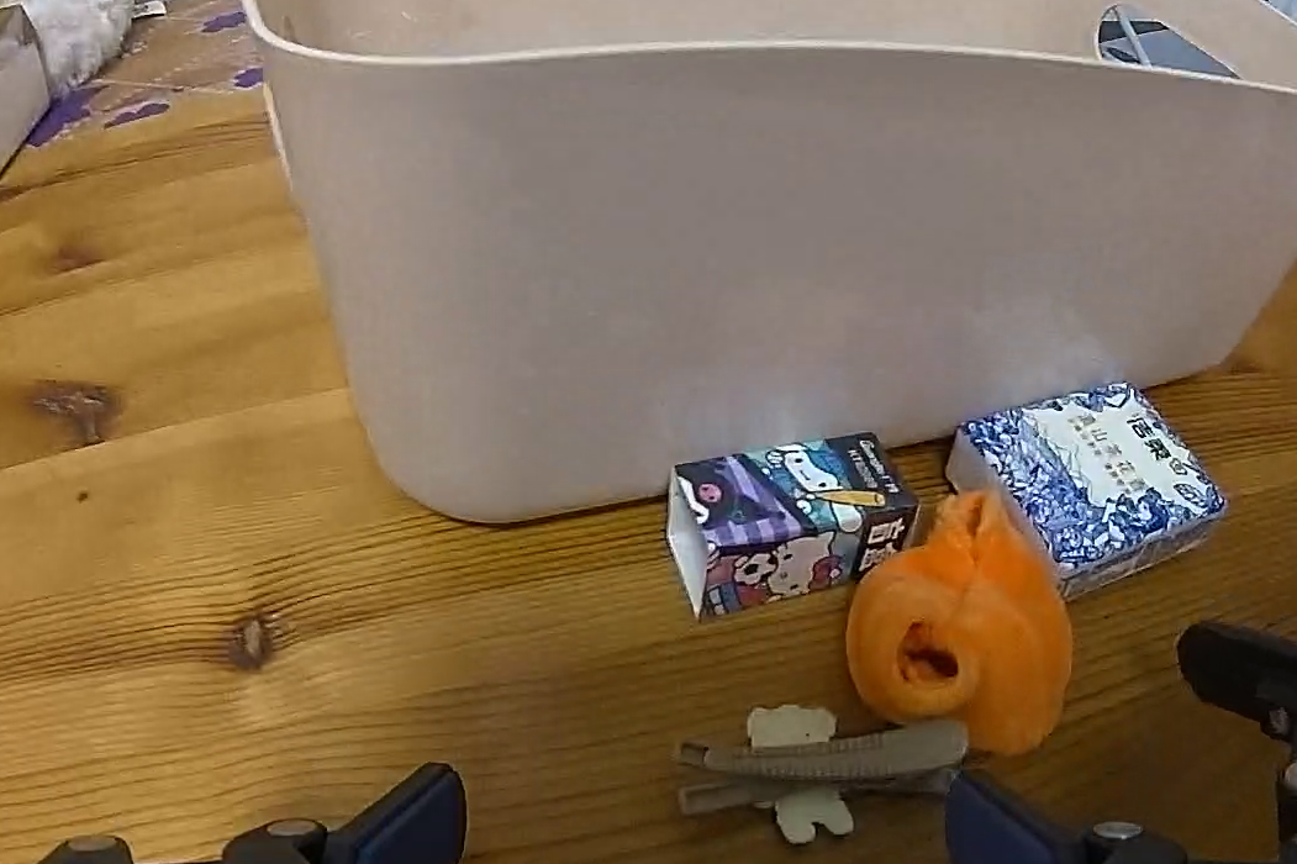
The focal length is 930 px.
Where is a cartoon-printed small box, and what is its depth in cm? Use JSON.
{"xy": [790, 525], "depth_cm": 19.0}
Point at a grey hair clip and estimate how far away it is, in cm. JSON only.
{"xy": [817, 772], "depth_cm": 17.1}
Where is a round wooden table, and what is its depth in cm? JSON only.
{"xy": [29, 618], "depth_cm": 17.8}
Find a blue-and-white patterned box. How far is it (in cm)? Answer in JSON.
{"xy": [1087, 488], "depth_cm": 20.8}
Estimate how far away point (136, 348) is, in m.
0.23
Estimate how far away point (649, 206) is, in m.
0.14
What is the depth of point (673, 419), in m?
0.18
